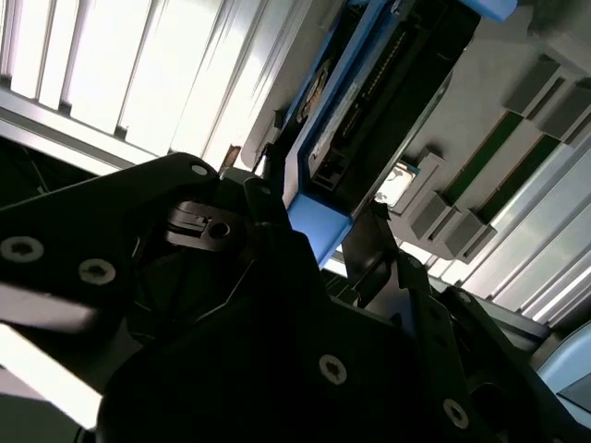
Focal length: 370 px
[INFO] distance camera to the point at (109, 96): 10.0 in
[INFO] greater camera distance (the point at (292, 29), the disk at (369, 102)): the point at (292, 29)
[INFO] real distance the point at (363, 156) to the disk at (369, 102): 0.7 in
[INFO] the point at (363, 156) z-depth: 4.6 in
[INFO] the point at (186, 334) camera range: 2.6 in
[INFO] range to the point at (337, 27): 7.9 in
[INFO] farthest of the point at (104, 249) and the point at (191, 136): the point at (191, 136)
